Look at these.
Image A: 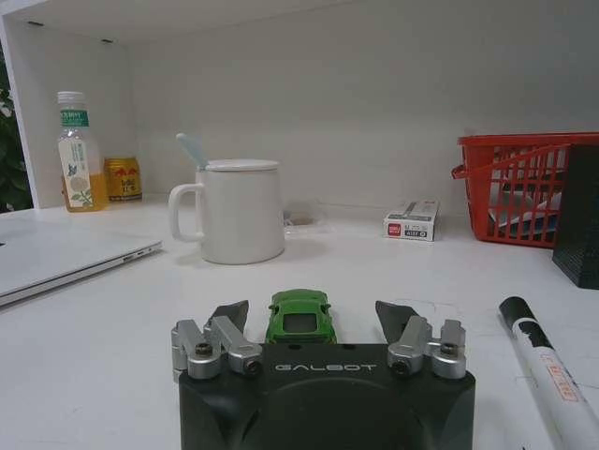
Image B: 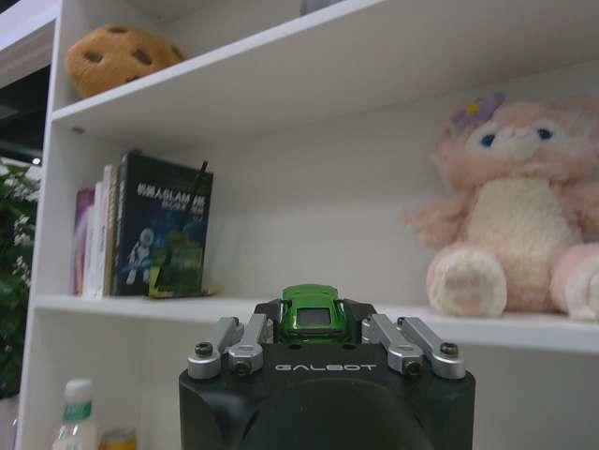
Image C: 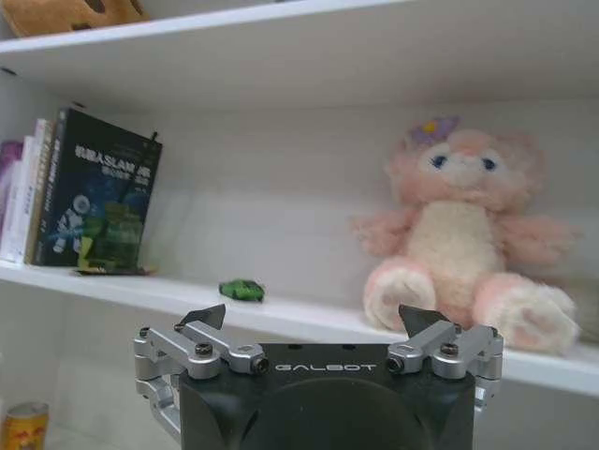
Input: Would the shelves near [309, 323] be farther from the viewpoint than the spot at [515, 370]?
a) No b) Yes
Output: b
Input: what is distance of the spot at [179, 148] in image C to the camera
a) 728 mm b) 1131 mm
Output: a
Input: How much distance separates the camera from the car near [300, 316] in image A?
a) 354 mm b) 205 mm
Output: b
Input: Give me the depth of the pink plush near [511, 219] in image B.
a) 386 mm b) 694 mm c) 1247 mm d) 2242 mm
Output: a
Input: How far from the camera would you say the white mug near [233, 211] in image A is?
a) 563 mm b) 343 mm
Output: b
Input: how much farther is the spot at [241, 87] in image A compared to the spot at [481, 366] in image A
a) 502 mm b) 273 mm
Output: a
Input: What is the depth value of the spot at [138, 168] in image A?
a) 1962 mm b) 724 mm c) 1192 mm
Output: b
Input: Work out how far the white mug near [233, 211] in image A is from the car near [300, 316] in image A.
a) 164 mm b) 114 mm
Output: a
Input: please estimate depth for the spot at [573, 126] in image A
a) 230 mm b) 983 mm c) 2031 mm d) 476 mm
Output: d
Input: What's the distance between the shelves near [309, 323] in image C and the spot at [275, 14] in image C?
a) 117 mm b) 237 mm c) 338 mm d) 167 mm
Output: c
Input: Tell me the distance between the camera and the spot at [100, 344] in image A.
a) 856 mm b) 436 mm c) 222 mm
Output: c
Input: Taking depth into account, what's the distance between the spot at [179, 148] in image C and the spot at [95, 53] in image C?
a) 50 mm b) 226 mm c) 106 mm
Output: b
